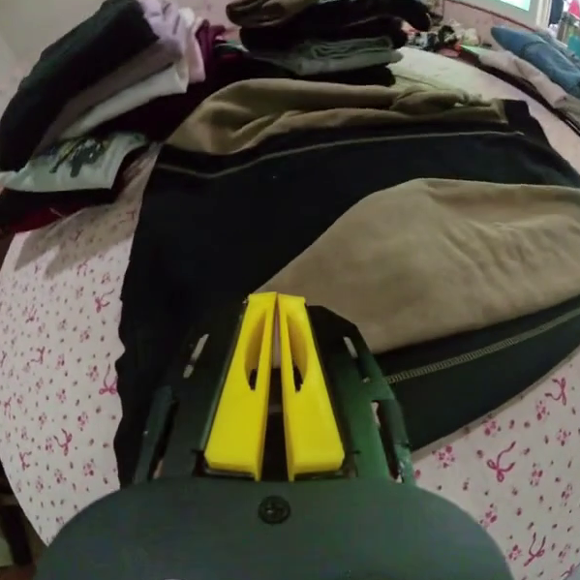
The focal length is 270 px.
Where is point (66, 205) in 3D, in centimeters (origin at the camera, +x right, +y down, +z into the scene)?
(-41.6, -16.2, 38.8)

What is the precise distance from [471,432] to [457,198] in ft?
0.874

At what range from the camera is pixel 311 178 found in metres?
0.356

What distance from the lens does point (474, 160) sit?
1.140 feet

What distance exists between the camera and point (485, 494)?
6.41 inches

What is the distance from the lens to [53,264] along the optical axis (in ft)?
1.242

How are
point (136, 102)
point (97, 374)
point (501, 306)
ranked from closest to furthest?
point (501, 306) < point (97, 374) < point (136, 102)

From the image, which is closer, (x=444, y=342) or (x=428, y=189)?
(x=444, y=342)

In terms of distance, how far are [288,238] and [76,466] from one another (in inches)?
14.79

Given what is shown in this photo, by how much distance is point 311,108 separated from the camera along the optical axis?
0.405 metres

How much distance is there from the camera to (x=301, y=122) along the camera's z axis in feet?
1.314

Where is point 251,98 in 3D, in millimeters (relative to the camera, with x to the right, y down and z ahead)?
(-61, -321, 387)

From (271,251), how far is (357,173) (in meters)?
0.172

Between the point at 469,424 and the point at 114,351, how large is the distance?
15.26 inches

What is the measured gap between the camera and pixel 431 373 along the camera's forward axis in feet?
0.692

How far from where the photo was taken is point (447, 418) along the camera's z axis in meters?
0.190

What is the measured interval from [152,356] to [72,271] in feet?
0.864

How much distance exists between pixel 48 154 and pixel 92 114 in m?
0.111

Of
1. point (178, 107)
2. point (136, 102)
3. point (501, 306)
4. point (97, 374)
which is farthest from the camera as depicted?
point (178, 107)

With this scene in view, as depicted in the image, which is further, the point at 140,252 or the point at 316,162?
the point at 316,162

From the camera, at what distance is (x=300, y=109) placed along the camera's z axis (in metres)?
0.406

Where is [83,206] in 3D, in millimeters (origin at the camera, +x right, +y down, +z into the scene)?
(-398, -166, 420)
